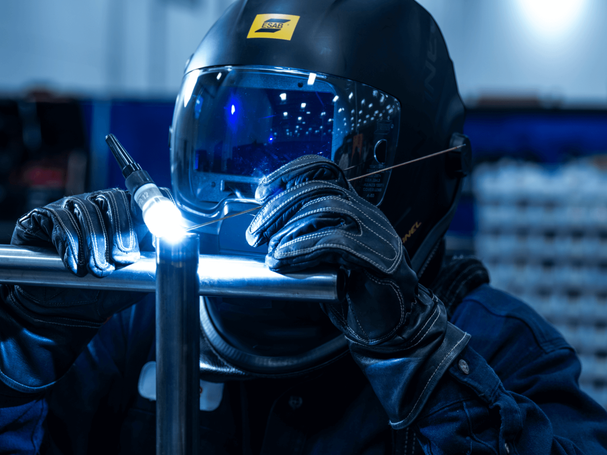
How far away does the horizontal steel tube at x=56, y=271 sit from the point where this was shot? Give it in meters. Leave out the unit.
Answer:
0.927
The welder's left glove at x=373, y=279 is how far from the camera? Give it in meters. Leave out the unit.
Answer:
0.948
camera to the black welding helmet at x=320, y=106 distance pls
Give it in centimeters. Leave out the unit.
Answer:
114.7
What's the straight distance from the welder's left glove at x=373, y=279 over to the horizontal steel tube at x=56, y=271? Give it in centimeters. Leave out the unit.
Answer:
25.2
